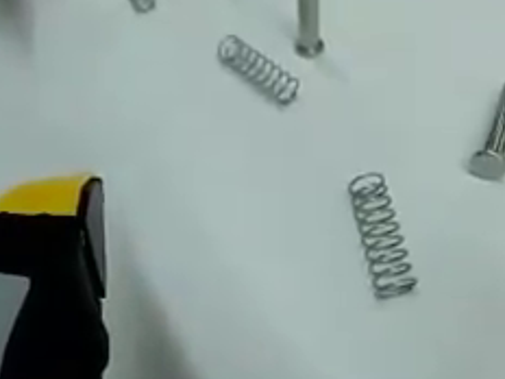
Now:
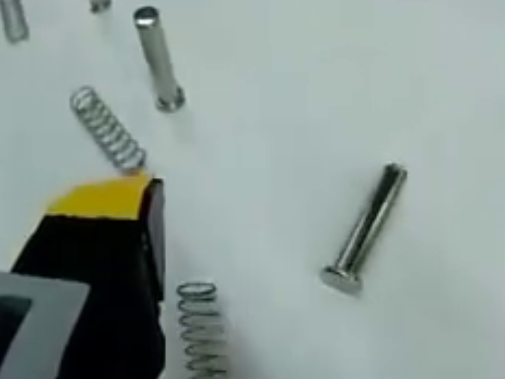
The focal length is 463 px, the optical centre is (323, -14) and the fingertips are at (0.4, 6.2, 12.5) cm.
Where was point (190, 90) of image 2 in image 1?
[325, 40]
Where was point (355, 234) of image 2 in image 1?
[498, 124]
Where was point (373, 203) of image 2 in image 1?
[504, 105]
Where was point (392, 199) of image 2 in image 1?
out of view
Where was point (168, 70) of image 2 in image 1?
[315, 17]
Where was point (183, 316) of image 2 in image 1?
[361, 204]
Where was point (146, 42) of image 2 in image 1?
out of view
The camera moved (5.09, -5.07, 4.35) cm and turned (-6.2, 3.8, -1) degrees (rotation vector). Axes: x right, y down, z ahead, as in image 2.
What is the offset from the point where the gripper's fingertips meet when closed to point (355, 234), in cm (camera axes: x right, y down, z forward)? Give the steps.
Same point in image 1: (498, 124)
Lens distortion: large, but it mostly cancels out here
Without the rotation = (498, 124) rotated by (6.2, -3.8, 1) degrees = (458, 71)
Shift in y = 71 - 234 = -163 px
Pixels from centre = 71 - (-14) = 85 px
Depth = (focal length * move down - pixels from centre * move ahead) / shift = (463 * (-5.07) - 85 * 4.35) / (-163) = (-2347.41 - 369.75) / (-163) = -2717.16 / (-163) = 16.7 cm
Right of the camera ≈ 1.3 cm
Down from the camera ≈ 9.9 cm
From the fingertips = (right, down, depth) - fingertips = (1.3, 9.9, 16.7) - (0.4, 6.2, 12.5) = (0.9, 3.7, 4.2) cm
Between the fingers? no
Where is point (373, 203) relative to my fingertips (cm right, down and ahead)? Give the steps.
Same point in image 1: (504, 105)
Lens distortion: large, but it mostly cancels out here
Without the rotation = (504, 105) rotated by (6.2, -3.8, 1) degrees = (464, 53)
Shift in y = 53 - 203 = -150 px
Pixels from centre = 53 - (-14) = 67 px
Depth = (focal length * move down - pixels from centre * move ahead) / shift = (463 * (-5.07) - 67 * 4.35) / (-150) = (-2347.41 - 291.45) / (-150) = -2638.86 / (-150) = 17.6 cm
Right of the camera ≈ 2.1 cm
Down from the camera ≈ 9.0 cm
From the fingertips = (right, down, depth) - fingertips = (2.1, 9.0, 17.6) - (0.4, 6.2, 12.5) = (1.7, 2.8, 5.1) cm
Between the fingers? no
